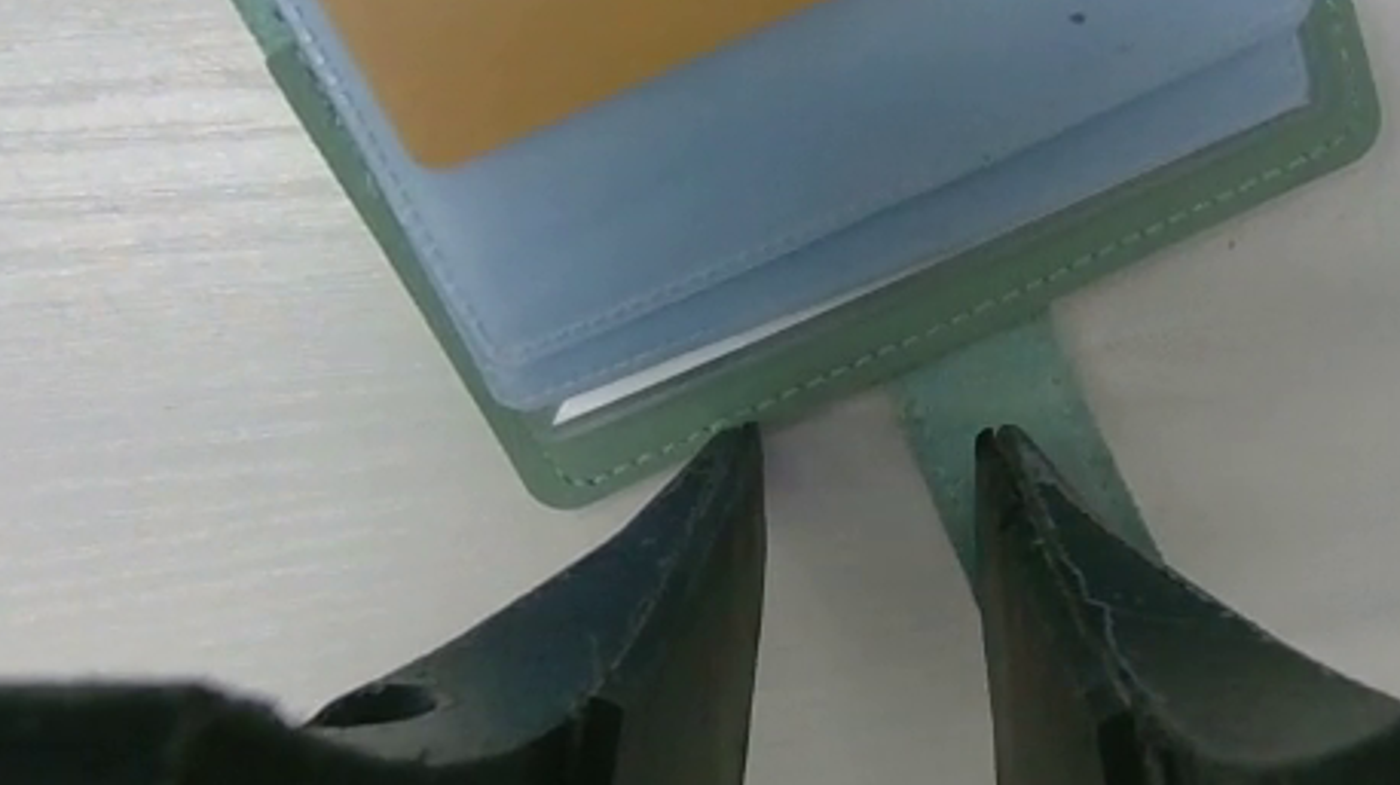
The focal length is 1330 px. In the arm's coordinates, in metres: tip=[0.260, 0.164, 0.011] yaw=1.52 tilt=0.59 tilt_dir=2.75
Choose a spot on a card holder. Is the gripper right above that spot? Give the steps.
Card holder: pixel (756, 218)
Going straight down, the gripper lands at: (857, 432)
Gap right in the picture ≈ -0.013 m
Gap up in the picture ≈ 0.029 m
Picture right, in the arm's axes = (cos(yaw), sin(yaw)) = (cos(1.52), sin(1.52)) = (0.051, 0.999)
Picture up, in the arm's axes = (-sin(yaw), cos(yaw)) = (-0.999, 0.051)
Move = gap right × picture right + gap up × picture up = -0.013 × (0.051, 0.999) + 0.029 × (-0.999, 0.051) = (-0.030, -0.012) m
New position = tip + move = (0.260, 0.164) + (-0.030, -0.012) = (0.230, 0.152) m
Length of the move = √((-0.030)² + (-0.012)²) = 0.032 m
Lined up (within 0.02 m)? 0.032 ≥ 0.02, so no
